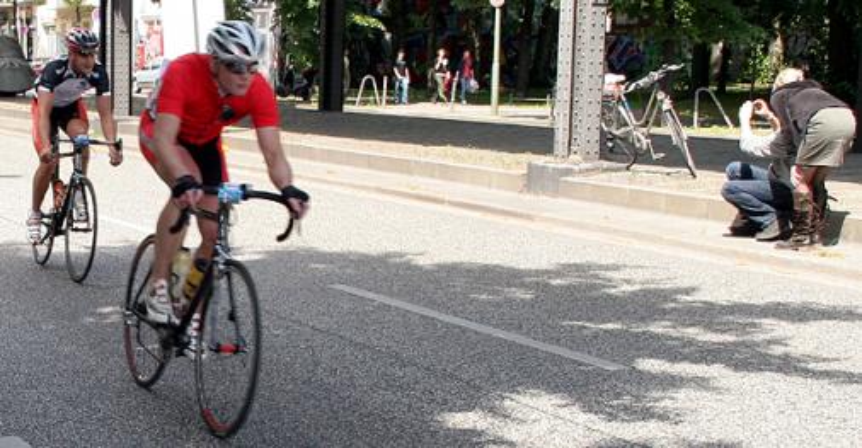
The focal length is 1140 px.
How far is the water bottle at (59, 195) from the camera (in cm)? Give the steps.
Edges: (58, 178), (59, 208)
Physical size ≈ 23.0 cm
Size in pixels = √((59 - 58)² + (208 - 178)²) = 30 px
Depth = focal length × physical size / size in pixels = 1140 × 23.0 / 30 = 874.0 cm
